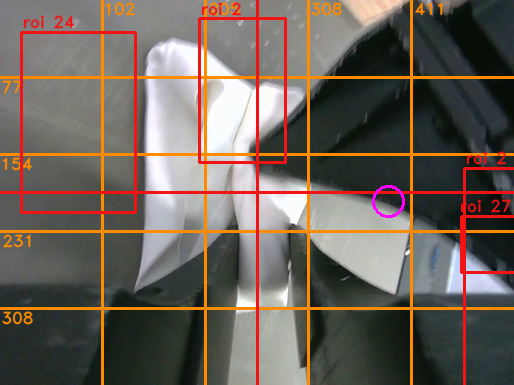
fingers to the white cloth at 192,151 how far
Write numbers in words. five centimetres
